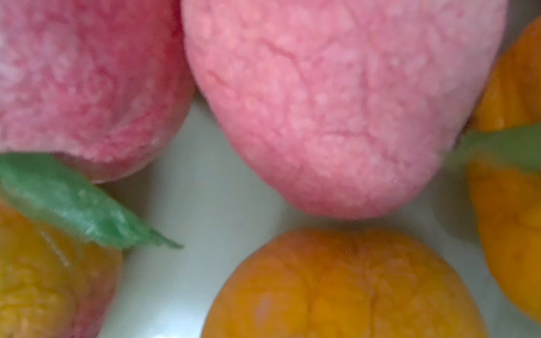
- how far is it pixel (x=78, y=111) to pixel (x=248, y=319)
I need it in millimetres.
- The distance from pixel (x=78, y=111) to pixel (x=248, y=319) is 42 millimetres.
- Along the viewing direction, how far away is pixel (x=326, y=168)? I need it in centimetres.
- The distance from the camera to pixel (x=326, y=168) is 6.2 centimetres.
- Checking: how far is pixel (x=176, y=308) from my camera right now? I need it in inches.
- Measured from the camera, pixel (x=176, y=308) is 5.0 inches away.
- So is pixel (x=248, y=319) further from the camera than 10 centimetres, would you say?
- No
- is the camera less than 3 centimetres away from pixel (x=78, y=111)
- No
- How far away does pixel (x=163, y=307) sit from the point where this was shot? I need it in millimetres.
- The distance from the camera to pixel (x=163, y=307) is 128 millimetres.
